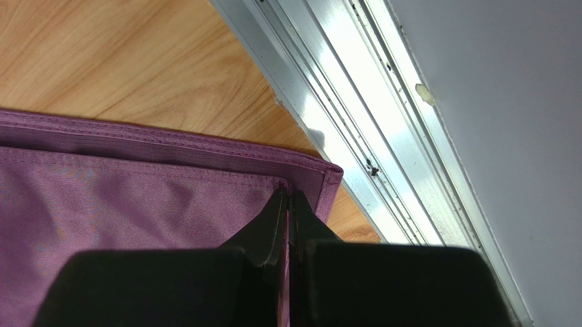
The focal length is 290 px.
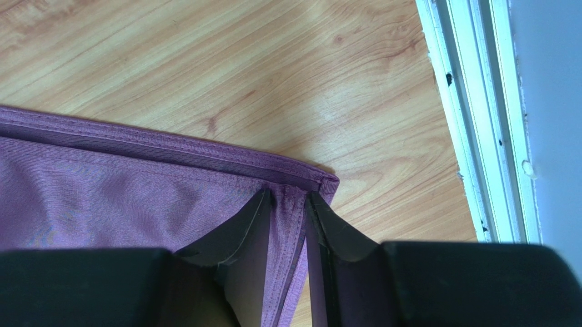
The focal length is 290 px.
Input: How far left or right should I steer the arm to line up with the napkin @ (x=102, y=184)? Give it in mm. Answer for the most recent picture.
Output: 92 millimetres to the left
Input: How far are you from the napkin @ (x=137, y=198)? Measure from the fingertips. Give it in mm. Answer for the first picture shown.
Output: 75 millimetres
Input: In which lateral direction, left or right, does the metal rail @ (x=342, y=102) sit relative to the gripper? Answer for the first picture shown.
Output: right
